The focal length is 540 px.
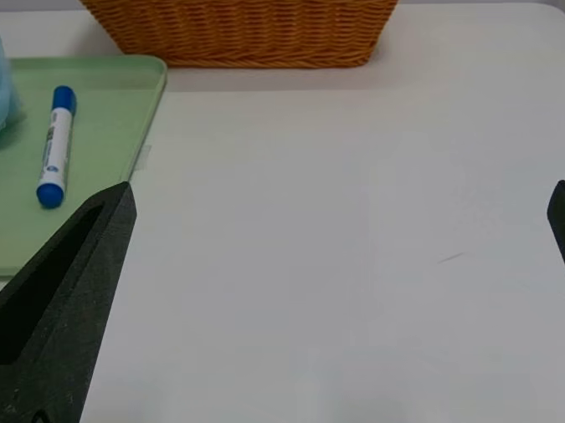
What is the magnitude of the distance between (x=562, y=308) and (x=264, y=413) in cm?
15.9

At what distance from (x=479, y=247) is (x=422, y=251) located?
0.033 meters

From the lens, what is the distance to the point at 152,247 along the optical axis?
1.044 feet

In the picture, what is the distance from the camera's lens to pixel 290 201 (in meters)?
0.345

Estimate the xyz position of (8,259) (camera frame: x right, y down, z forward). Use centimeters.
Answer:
(-15.6, 2.8, 31.1)

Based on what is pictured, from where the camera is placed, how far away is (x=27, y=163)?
38.5 centimetres

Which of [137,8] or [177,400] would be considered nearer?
[177,400]

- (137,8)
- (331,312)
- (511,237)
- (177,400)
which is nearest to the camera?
(177,400)

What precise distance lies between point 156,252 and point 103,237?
0.217m

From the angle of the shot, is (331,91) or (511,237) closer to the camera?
(511,237)

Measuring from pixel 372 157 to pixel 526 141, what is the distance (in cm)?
11.4

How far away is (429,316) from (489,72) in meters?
0.291

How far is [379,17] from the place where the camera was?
44.6cm

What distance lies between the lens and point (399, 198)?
0.345 m

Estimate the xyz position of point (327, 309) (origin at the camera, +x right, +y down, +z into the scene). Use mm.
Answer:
(23, 51, 278)

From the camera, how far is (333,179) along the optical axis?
36.3 cm

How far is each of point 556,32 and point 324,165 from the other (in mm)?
331

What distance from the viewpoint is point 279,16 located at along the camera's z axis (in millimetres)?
446

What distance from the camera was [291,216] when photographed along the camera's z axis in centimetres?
33.5

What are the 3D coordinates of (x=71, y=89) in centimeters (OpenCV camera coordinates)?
(-18.1, -10.5, 47.1)

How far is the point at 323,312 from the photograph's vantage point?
0.276 meters

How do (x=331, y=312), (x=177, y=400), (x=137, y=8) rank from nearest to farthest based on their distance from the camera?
1. (x=177, y=400)
2. (x=331, y=312)
3. (x=137, y=8)

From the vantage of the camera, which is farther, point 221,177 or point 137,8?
point 137,8
